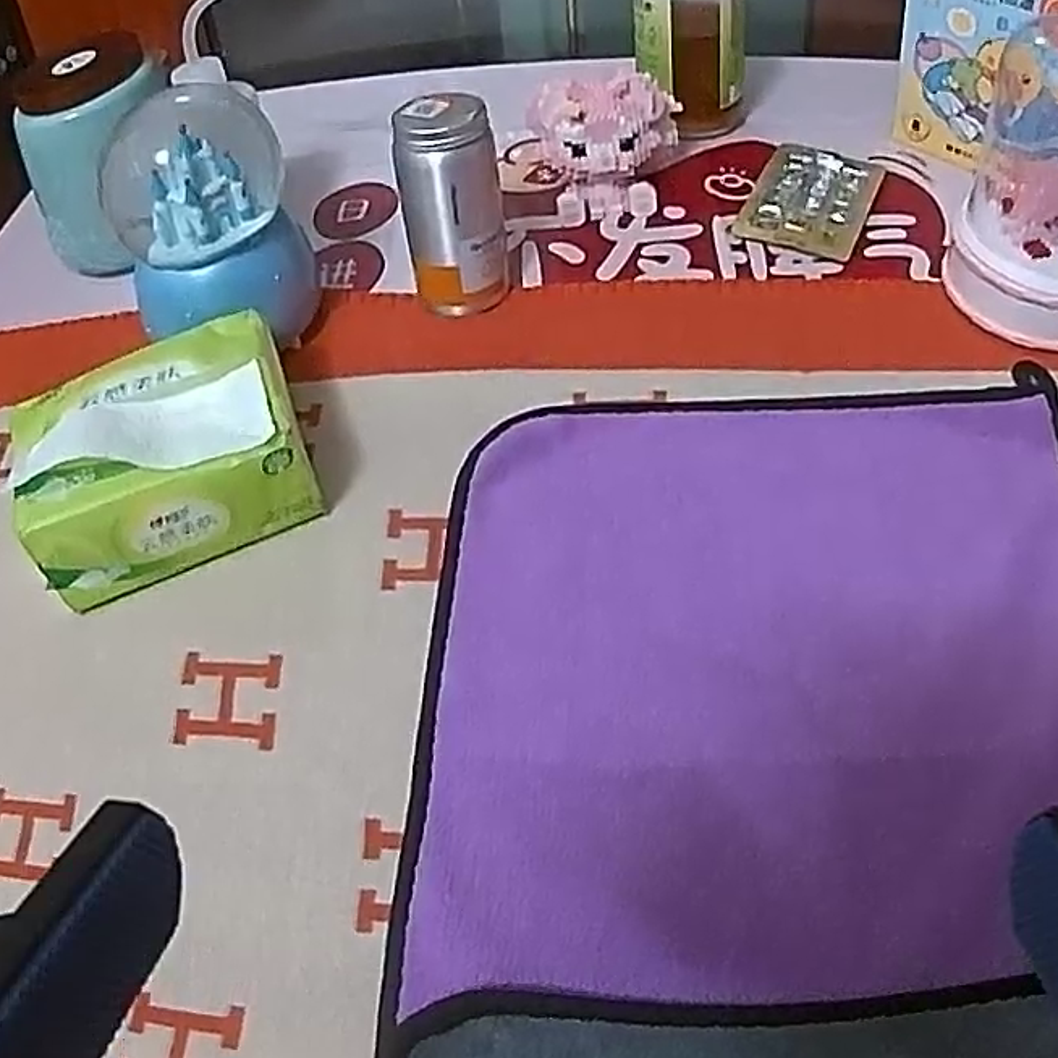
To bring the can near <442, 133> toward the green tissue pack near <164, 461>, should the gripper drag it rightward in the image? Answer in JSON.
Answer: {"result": "no"}
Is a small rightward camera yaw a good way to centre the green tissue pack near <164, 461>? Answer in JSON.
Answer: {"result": "no"}
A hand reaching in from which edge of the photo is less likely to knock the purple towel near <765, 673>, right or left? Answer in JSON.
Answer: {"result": "left"}
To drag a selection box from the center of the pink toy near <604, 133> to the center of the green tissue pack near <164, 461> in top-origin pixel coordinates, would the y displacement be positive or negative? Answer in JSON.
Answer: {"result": "positive"}
